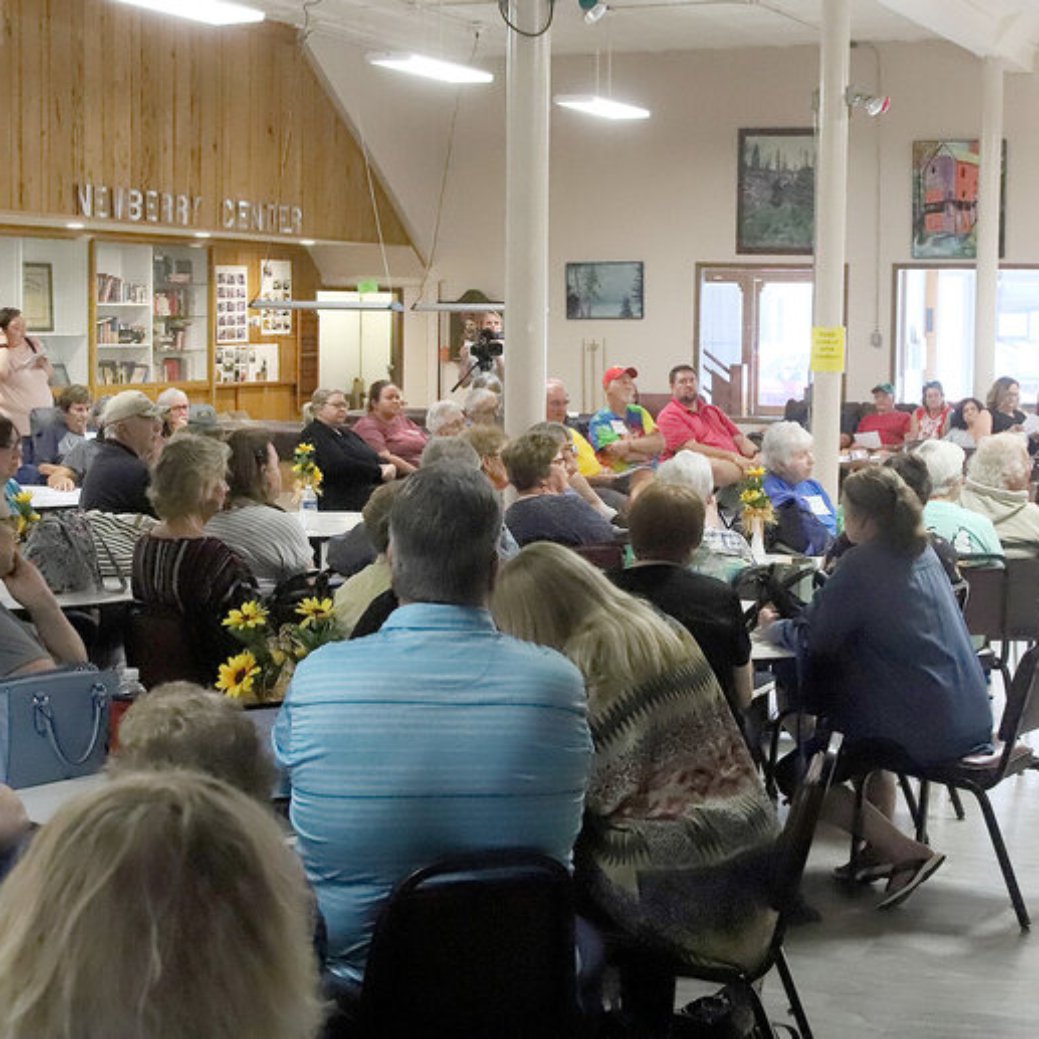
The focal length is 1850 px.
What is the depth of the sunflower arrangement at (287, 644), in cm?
405.9
